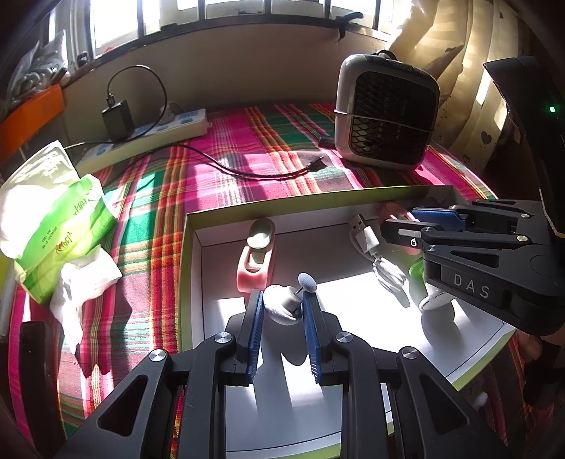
* **depth difference (pixel <374, 284> farther than pixel <289, 416>) (m):** 0.05
* **pixel <240, 288> depth from viewpoint (m):** 0.12
* **spatial distance pixel <289, 416> to pixel <153, 343> (m):** 0.10
* **distance from camera to pixel <402, 99> (m):** 0.16
* **further back: pixel <106, 278> or pixel <314, 390>:** pixel <106, 278>
* **pixel <153, 343> depth (m):** 0.11
* **3D dist pixel <314, 390> to pixel <374, 284> (m):** 0.08
